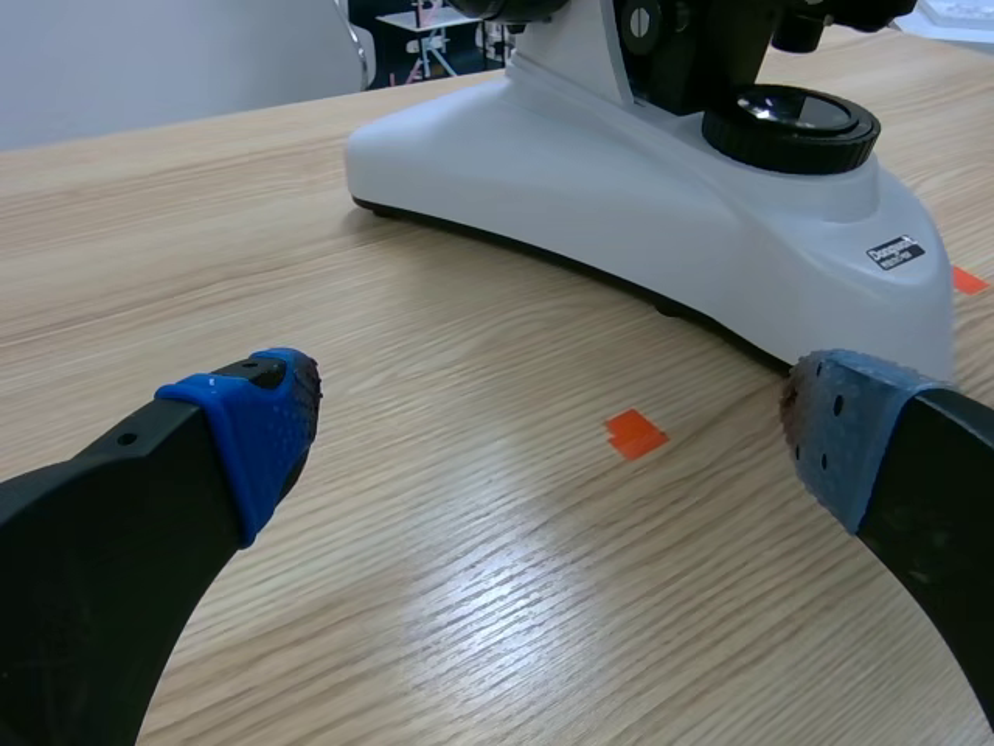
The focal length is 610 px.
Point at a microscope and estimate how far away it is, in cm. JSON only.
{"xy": [629, 154], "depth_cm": 25.5}
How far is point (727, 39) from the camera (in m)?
0.242
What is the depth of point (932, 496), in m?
0.081
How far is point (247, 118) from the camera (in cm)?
43.3
